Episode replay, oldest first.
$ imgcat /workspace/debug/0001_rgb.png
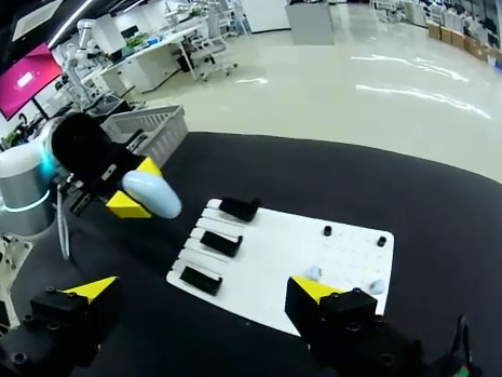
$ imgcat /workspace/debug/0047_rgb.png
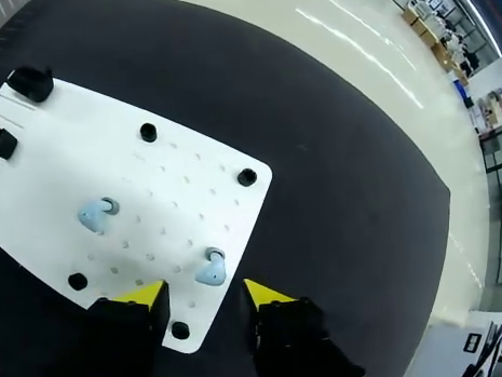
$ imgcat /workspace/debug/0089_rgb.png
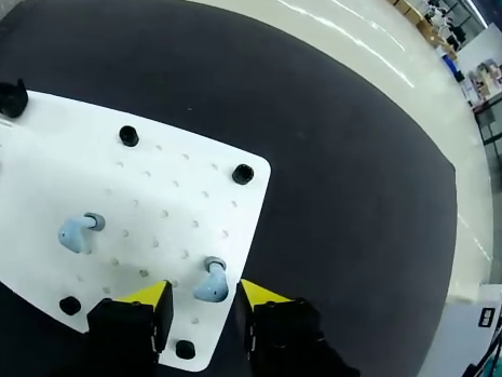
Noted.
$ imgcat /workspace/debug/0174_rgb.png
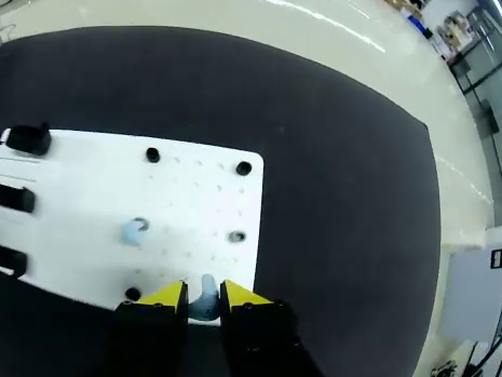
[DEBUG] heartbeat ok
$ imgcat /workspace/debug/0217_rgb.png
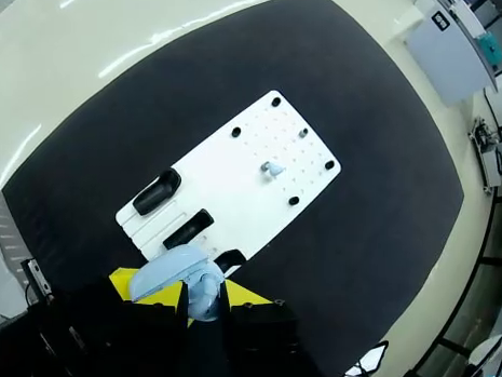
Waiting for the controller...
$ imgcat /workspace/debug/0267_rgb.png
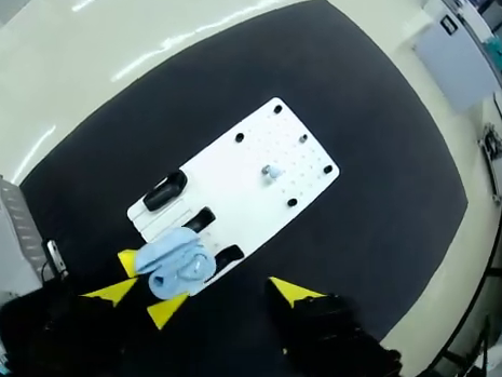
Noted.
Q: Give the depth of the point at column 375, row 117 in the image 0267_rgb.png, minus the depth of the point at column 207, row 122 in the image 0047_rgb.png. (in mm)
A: 206 mm.
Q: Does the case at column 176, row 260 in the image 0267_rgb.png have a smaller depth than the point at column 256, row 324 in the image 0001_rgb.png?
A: Yes.
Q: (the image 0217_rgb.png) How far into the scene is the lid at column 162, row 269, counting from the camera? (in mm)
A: Approx. 99 mm.
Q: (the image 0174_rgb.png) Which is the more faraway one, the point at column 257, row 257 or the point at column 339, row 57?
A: The point at column 339, row 57.
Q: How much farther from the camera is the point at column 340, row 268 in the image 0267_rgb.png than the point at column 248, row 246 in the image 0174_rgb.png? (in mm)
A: 133 mm.
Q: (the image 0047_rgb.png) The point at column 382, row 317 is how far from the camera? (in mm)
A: Approx. 201 mm.
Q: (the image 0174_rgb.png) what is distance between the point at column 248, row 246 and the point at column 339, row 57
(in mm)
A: Approx. 312 mm.
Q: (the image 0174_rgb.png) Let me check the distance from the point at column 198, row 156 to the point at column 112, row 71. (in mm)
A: Approx. 150 mm.
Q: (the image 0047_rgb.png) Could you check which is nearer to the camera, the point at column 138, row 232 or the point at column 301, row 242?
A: The point at column 138, row 232.
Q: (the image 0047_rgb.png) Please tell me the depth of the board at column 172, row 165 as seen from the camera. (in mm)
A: Approx. 160 mm.
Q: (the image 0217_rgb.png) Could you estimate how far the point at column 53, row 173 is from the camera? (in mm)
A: Approx. 250 mm.
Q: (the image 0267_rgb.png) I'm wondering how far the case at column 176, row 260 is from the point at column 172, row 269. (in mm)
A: Approx. 7 mm.
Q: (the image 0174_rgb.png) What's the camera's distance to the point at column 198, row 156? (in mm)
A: Approx. 201 mm.
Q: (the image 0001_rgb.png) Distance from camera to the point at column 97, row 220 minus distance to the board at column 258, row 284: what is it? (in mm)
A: Approx. 150 mm.
